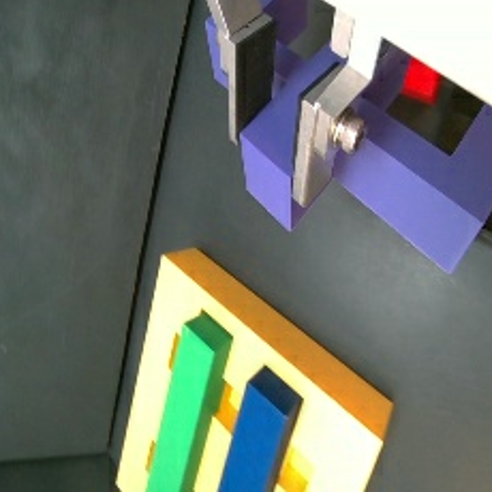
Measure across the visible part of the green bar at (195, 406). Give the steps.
Actual size ≈ 4.2 cm
Opposite edges: (168, 400), (214, 410)
Size in the image = √((214 − 168)² + (410 − 400)²) = 47 px
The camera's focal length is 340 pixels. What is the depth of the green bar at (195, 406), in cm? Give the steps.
Depth = focal length × actual size / size in the image = 340 × 4.2 / 47 = 30.4 cm
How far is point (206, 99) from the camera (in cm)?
36.8
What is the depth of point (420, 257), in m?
0.268
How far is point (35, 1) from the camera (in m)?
0.326
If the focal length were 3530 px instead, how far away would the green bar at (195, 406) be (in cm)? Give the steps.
Depth = focal length × actual size / size in the image = 3530 × 4.2 / 47 = 315.4 cm
